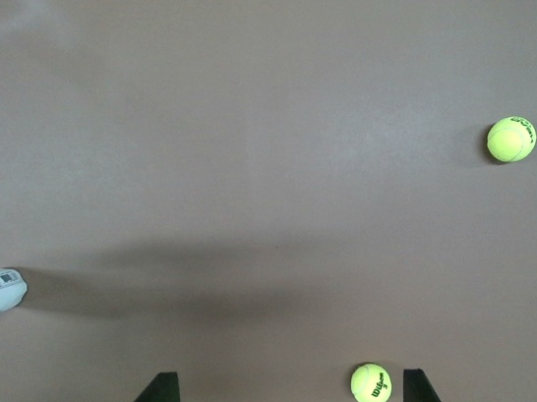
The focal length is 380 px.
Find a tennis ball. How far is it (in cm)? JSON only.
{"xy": [371, 384], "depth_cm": 62.5}
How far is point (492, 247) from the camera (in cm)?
63.8
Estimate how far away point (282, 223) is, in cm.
64.4
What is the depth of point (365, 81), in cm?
60.3
